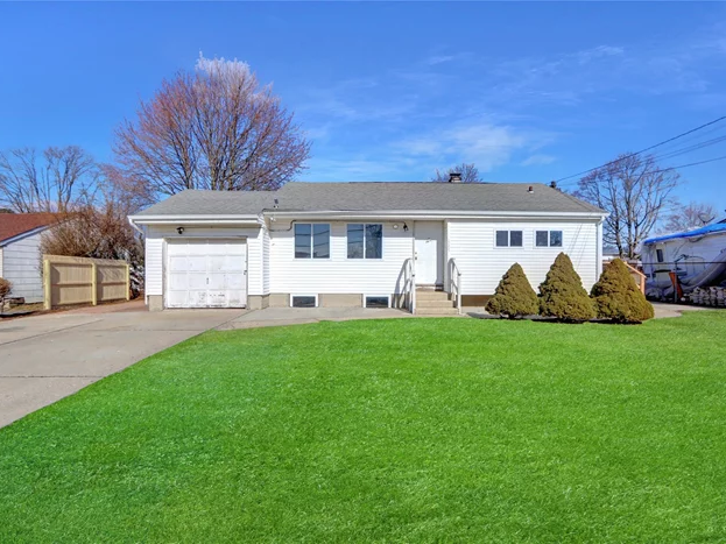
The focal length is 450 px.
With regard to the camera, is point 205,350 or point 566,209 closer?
point 205,350

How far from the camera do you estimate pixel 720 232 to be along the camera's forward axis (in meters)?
14.2

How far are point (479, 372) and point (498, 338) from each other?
226 centimetres

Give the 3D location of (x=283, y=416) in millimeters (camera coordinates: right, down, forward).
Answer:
(-719, 1315, 4101)

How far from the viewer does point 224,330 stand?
9.10 meters

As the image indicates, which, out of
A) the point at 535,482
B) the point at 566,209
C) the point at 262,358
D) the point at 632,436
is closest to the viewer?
the point at 535,482

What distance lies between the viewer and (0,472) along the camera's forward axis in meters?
3.16

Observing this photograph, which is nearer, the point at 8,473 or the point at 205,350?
the point at 8,473

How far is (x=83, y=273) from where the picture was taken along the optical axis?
15.7m

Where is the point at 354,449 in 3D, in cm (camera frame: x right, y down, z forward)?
(-6, 134, 339)

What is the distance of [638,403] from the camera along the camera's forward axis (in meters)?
4.26

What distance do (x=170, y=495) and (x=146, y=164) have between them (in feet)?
77.8

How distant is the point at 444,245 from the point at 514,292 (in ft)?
12.4

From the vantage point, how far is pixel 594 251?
1323 cm

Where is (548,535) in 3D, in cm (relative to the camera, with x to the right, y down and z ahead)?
(96, 137, 230)

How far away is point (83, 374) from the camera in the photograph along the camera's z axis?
19.1 feet

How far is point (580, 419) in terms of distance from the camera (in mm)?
3864

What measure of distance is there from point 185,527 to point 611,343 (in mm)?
6897

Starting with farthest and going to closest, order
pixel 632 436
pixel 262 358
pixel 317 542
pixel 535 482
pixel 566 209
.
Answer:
pixel 566 209 > pixel 262 358 > pixel 632 436 > pixel 535 482 > pixel 317 542

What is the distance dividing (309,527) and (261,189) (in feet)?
77.6

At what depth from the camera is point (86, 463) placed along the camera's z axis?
3.28 m

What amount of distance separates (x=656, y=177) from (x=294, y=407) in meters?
38.6

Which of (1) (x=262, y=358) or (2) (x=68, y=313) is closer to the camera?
(1) (x=262, y=358)
